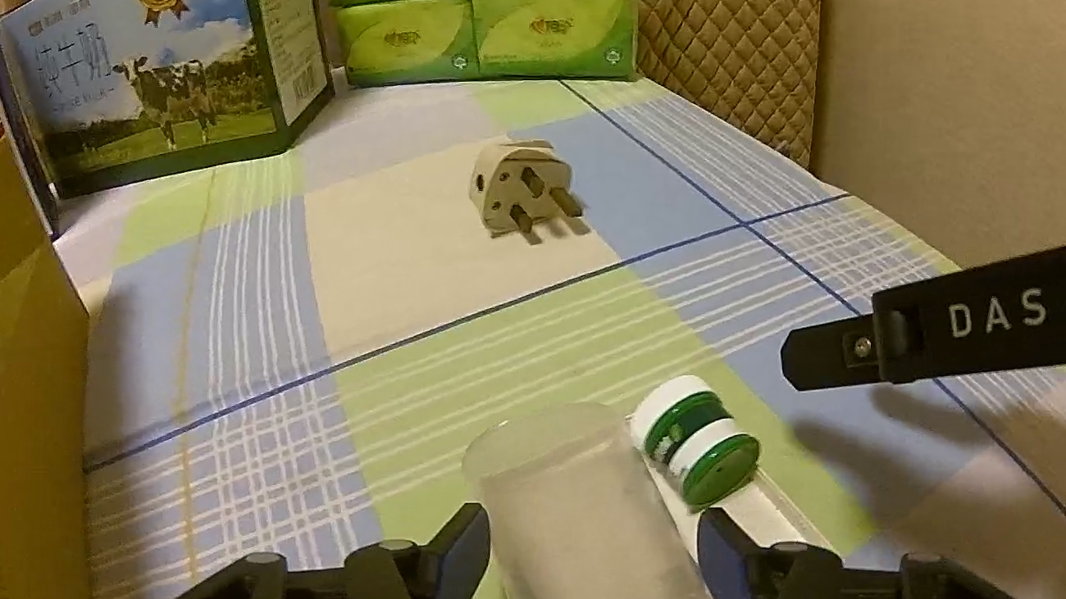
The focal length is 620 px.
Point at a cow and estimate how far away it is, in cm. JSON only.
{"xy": [160, 73], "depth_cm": 33.7}
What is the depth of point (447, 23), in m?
0.445
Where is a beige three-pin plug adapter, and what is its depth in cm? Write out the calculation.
Pixel: (525, 192)
Opposite edges: (471, 199), (572, 173)
Span in pixels = √((572 − 471)² + (199 − 173)²) = 104 px
Real span ≈ 5.4 cm
Distance = focal length × real span / span in pixels = 620 × 5.4 / 104 = 32.2 cm
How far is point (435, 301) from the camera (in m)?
0.279
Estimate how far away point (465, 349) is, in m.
0.256
